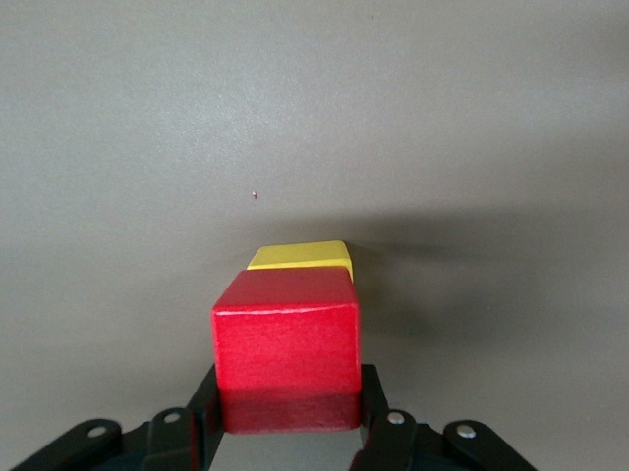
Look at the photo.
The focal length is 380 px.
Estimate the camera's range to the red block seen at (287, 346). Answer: 12.8 centimetres
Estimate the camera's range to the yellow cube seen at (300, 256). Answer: 18.7 centimetres
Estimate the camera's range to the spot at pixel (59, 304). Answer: 21.8 centimetres
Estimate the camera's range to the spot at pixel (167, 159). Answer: 20.5 centimetres
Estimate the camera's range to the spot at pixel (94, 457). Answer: 9.8 centimetres
